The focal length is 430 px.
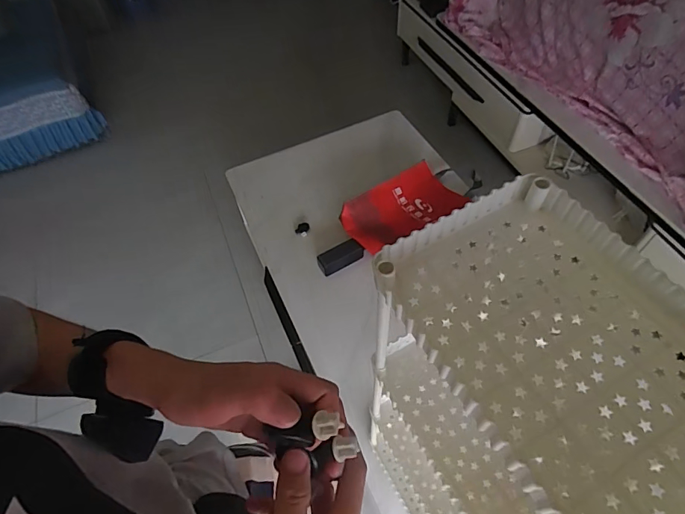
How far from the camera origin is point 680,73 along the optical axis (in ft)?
4.321

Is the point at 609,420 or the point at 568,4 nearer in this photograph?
the point at 609,420

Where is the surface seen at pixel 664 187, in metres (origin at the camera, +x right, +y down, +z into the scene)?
(1.023, -0.221, 1.365)

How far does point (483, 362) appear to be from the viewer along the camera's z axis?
1.145 feet

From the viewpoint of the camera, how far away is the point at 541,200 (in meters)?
0.418

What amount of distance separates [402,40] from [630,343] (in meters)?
2.565

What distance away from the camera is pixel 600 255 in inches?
15.30

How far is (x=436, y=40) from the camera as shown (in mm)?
2156

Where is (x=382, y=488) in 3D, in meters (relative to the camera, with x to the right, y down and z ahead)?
(0.087, 0.495, 0.917)

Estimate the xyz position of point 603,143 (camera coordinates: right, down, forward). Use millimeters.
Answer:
(938, -408, 1541)

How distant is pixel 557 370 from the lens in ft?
1.124

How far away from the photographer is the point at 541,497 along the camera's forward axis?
0.491 m

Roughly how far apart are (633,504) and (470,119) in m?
2.115

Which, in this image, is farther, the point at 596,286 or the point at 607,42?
the point at 607,42

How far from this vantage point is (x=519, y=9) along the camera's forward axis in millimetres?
1790

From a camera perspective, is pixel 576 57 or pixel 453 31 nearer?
pixel 576 57

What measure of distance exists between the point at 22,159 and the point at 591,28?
2.705 meters

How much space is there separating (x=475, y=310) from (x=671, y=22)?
1.471 metres

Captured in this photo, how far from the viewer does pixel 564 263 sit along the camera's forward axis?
0.397 m

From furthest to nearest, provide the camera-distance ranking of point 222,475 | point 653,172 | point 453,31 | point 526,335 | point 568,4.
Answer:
point 453,31, point 568,4, point 653,172, point 222,475, point 526,335

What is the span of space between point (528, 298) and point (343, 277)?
0.918m

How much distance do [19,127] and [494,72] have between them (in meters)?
2.283

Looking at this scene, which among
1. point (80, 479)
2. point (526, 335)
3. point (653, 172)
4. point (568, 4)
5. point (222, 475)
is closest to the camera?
point (80, 479)
